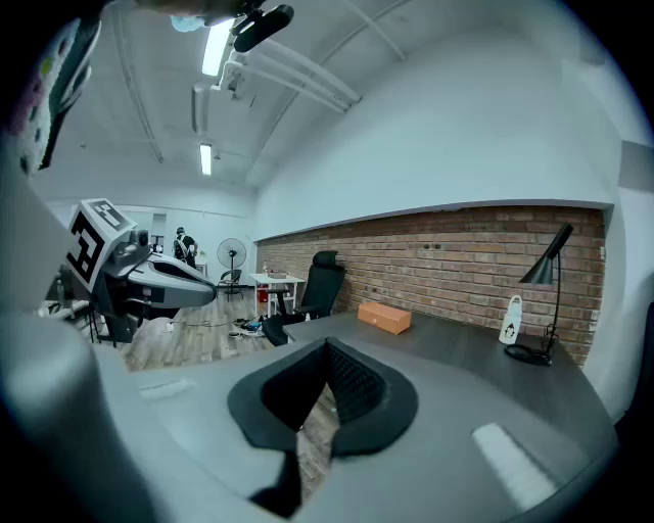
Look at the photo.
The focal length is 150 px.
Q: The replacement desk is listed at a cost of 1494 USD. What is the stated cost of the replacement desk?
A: 1494 USD
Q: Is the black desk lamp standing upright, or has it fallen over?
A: The black desk lamp is standing upright.
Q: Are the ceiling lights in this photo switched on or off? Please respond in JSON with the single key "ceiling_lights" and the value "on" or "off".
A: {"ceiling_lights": "on"}
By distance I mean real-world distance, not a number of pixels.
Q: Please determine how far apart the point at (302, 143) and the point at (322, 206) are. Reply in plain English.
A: Somewhere around 1.40 m.
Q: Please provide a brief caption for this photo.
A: Workspace with desk and brick wall
